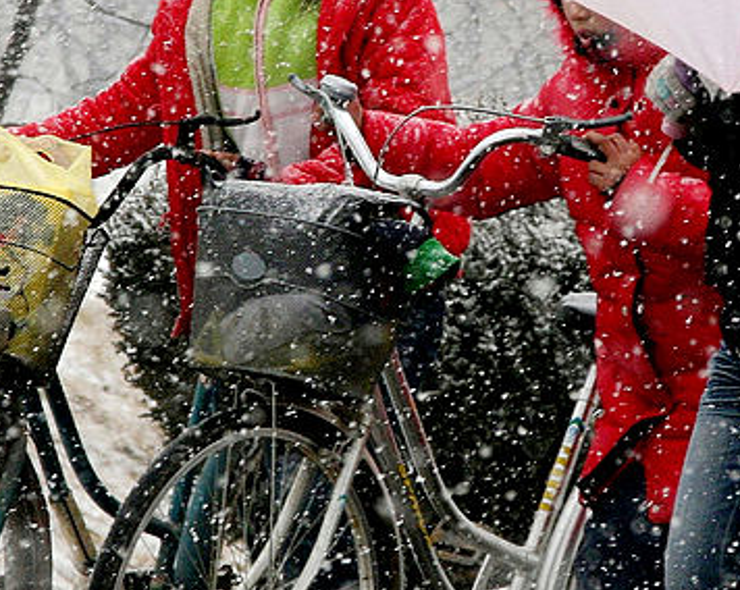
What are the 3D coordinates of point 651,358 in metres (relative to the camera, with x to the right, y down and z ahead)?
(0.56, 0.13, 8.40)

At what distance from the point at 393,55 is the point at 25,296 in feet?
3.61

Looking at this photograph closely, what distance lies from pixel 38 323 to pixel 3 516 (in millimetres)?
460

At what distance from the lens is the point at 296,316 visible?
25.3 ft

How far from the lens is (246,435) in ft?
26.3

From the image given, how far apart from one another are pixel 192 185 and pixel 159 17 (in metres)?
0.43

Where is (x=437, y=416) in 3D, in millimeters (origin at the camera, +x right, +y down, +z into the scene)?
(181, 326, 11413)

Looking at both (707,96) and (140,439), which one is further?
(140,439)

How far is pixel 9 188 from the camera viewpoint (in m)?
8.17

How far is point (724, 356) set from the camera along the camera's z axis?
7.73m

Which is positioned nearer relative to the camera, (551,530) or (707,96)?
(707,96)

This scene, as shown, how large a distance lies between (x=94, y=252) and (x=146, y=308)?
1426 millimetres

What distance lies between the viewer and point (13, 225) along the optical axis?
8.12 metres

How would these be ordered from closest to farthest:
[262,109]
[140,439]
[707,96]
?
[707,96] → [262,109] → [140,439]

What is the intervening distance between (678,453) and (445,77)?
1.00 m

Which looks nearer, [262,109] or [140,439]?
[262,109]

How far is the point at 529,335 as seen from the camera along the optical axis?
38.0 ft

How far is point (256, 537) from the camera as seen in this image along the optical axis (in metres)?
8.31

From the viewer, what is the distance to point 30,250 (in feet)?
26.7

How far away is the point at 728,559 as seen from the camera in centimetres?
783

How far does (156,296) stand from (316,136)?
1.58 meters

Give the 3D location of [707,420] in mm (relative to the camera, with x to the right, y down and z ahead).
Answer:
(616, 229, 7759)

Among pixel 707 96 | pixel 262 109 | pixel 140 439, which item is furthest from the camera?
pixel 140 439
